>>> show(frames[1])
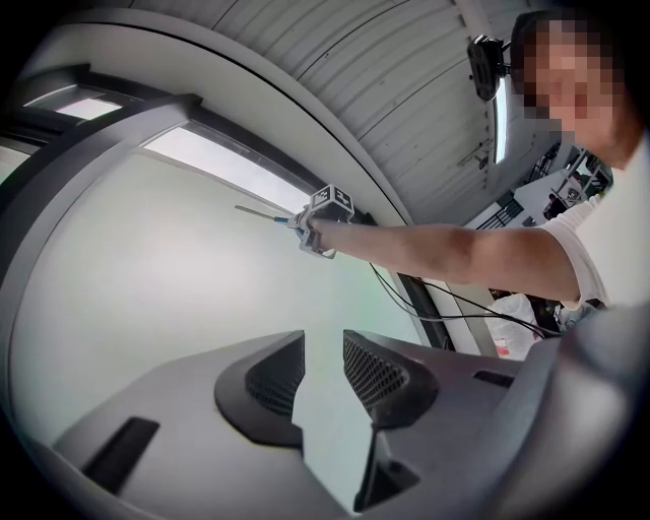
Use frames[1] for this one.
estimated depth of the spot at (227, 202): 41.4cm
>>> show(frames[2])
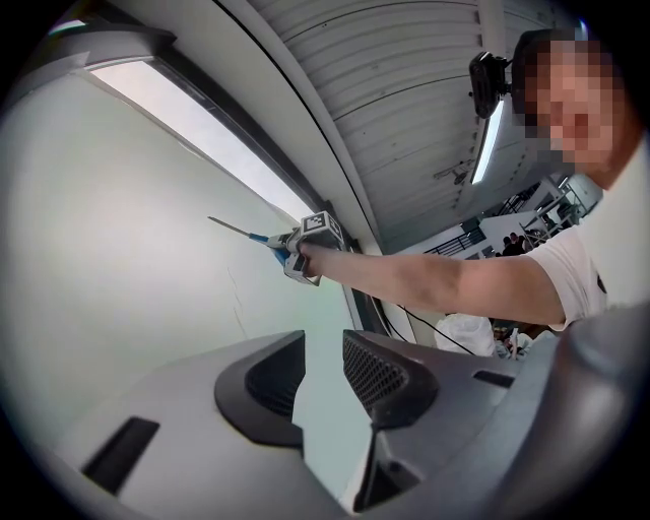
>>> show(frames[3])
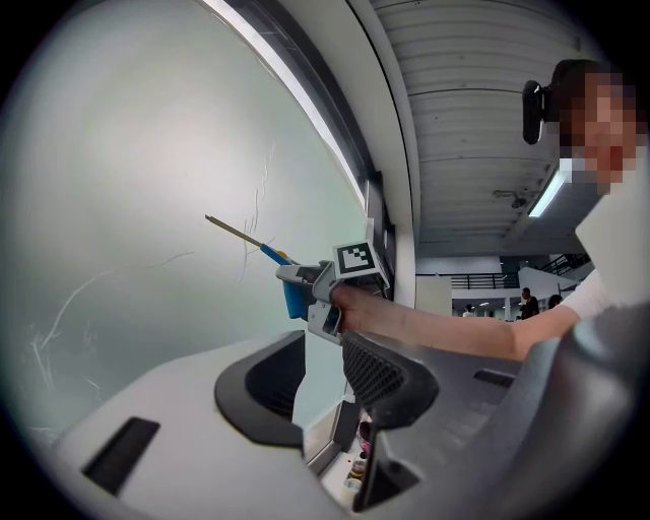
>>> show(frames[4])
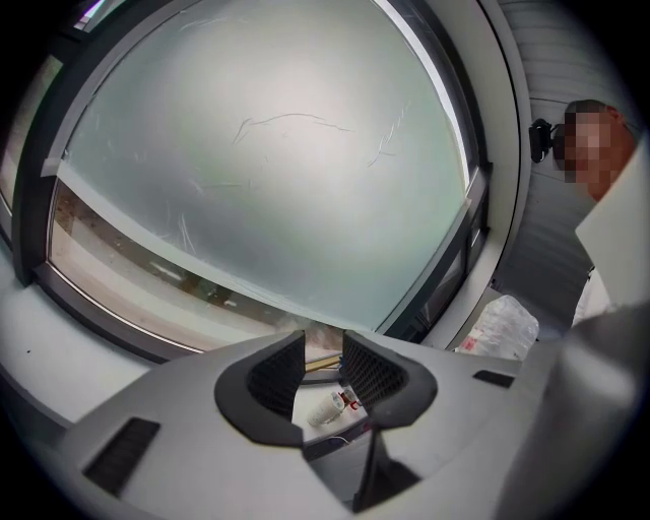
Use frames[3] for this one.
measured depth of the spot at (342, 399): 70.9cm
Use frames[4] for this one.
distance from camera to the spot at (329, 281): 57.1cm
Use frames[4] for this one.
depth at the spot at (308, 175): 38.4cm
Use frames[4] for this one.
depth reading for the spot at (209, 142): 24.9cm
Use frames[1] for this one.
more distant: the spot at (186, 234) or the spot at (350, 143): the spot at (350, 143)
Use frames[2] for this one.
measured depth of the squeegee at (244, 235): 43.9cm
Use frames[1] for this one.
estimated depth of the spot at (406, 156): 137.7cm
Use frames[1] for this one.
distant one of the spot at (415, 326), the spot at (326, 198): the spot at (415, 326)
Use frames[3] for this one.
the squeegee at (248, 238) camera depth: 31.0cm
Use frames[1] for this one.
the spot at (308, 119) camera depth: 75.5cm
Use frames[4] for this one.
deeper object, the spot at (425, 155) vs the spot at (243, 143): the spot at (425, 155)
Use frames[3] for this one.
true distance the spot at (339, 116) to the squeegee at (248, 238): 111.1cm
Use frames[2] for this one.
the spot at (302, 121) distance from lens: 78.6cm
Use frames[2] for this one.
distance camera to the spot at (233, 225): 41.0cm
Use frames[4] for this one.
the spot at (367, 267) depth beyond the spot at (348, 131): 25.9cm
